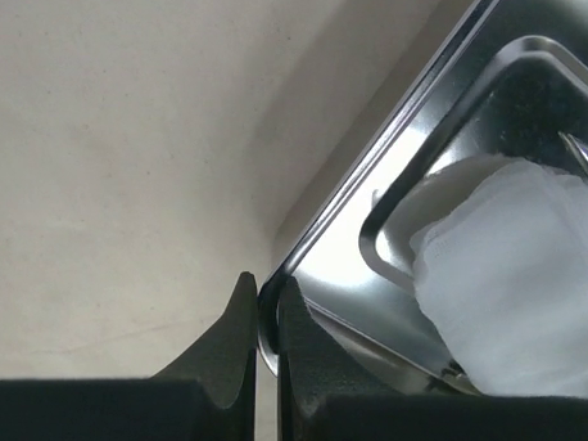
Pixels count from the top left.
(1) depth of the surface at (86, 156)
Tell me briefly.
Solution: Around 6.3 in.
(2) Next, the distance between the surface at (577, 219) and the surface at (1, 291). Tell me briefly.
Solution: About 7.7 in.
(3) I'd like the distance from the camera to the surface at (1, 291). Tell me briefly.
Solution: Roughly 6.9 in from the viewpoint.
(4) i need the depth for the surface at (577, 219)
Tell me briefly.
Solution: The depth is 6.3 in.
